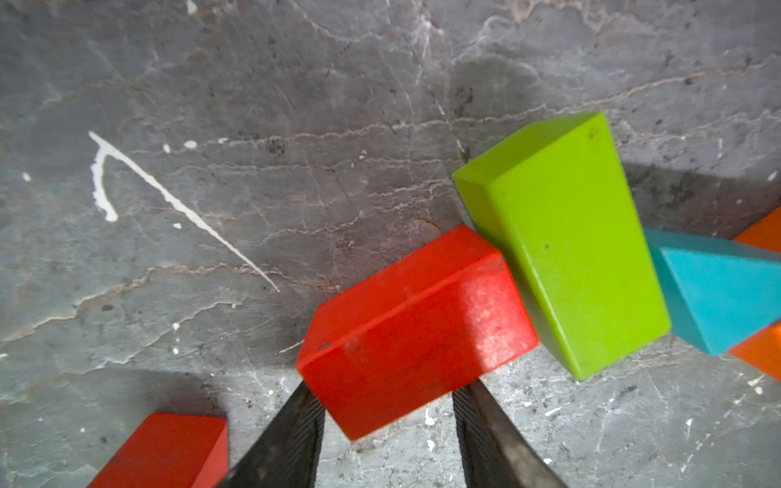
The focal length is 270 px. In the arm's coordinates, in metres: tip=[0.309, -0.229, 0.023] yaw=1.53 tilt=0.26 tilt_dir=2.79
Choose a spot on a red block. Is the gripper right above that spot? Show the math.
Red block: pixel (427, 326)
Going straight down, the gripper lands at: (387, 366)
Error right in the picture: about 0.008 m
Error up in the picture: about 0.034 m
Picture right, in the arm's axes = (cos(yaw), sin(yaw)) = (cos(1.53), sin(1.53)) = (0.041, 0.999)
Picture up, in the arm's axes = (-sin(yaw), cos(yaw)) = (-0.999, 0.041)
Move = error right * picture right + error up * picture up = 0.008 * (0.041, 0.999) + 0.034 * (-0.999, 0.041) = (-0.034, 0.009) m
Target = tip + move = (0.309, -0.229) + (-0.034, 0.009) = (0.275, -0.220) m
Distance to move = sqrt((-0.034)^2 + 0.009^2) = 0.035 m
Lined up (within 0.02 m)? 0.035 >= 0.02, so no
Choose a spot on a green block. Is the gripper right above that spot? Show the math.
Green block: pixel (546, 197)
Going straight down, the gripper lands at: (387, 366)
Error right in the picture: about 0.034 m
Error up in the picture: about 0.063 m
Picture right, in the arm's axes = (cos(yaw), sin(yaw)) = (cos(1.53), sin(1.53)) = (0.041, 0.999)
Picture up, in the arm's axes = (-sin(yaw), cos(yaw)) = (-0.999, 0.041)
Move = error right * picture right + error up * picture up = 0.034 * (0.041, 0.999) + 0.063 * (-0.999, 0.041) = (-0.062, 0.037) m
Target = tip + move = (0.309, -0.229) + (-0.062, 0.037) = (0.247, -0.192) m
Distance to move = sqrt((-0.062)^2 + 0.037^2) = 0.072 m
Lined up (within 0.02 m)? 0.072 >= 0.02, so no
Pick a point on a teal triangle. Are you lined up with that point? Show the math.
Teal triangle: pixel (709, 277)
Going straight down, the gripper lands at: (387, 366)
Error right in the picture: about 0.081 m
Error up in the picture: about 0.043 m
Picture right, in the arm's axes = (cos(yaw), sin(yaw)) = (cos(1.53), sin(1.53)) = (0.041, 0.999)
Picture up, in the arm's axes = (-sin(yaw), cos(yaw)) = (-0.999, 0.041)
Move = error right * picture right + error up * picture up = 0.081 * (0.041, 0.999) + 0.043 * (-0.999, 0.041) = (-0.040, 0.083) m
Target = tip + move = (0.309, -0.229) + (-0.040, 0.083) = (0.269, -0.146) m
Distance to move = sqrt((-0.040)^2 + 0.083^2) = 0.092 m
Lined up (within 0.02 m)? 0.092 >= 0.02, so no
